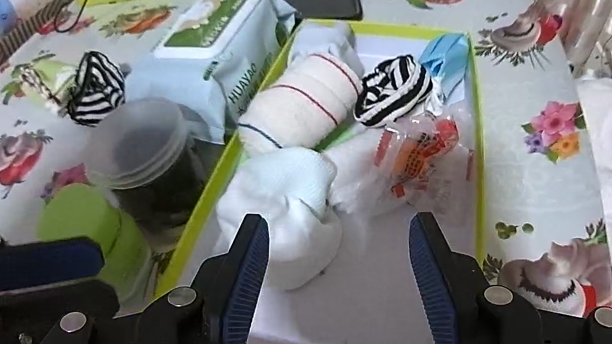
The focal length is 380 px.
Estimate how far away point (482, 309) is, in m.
0.07
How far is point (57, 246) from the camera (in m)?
0.11
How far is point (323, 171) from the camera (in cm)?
20.1
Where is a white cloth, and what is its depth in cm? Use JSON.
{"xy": [284, 185], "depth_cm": 19.1}
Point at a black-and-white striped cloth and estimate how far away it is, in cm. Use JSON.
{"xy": [400, 82], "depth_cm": 23.9}
